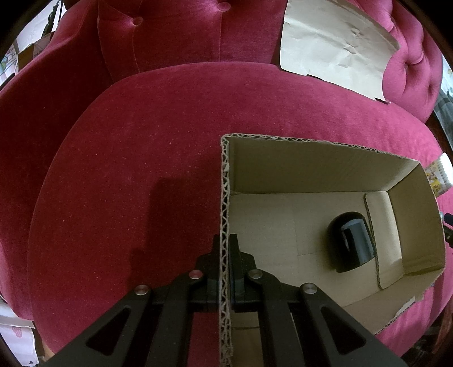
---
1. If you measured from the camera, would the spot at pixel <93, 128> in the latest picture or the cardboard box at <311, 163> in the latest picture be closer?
cardboard box at <311, 163> in the latest picture
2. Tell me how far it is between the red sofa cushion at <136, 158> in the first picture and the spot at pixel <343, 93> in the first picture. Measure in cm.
35.9
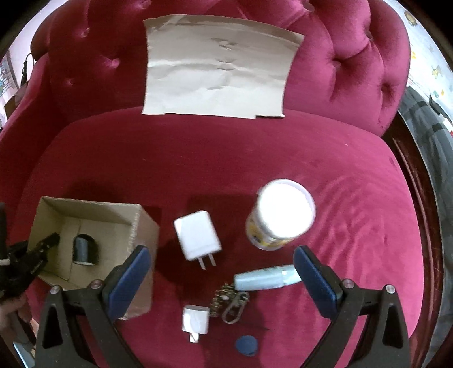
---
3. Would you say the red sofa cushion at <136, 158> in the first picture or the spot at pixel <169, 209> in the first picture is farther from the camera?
red sofa cushion at <136, 158> in the first picture
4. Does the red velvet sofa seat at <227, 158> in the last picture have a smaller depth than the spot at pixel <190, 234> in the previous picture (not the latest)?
no
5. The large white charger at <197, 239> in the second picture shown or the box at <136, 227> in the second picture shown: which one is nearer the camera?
box
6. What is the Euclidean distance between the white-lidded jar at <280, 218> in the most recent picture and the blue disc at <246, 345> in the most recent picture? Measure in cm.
15.9
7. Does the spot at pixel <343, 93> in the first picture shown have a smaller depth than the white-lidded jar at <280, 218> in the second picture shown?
no
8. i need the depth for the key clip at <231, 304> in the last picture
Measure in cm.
17.1
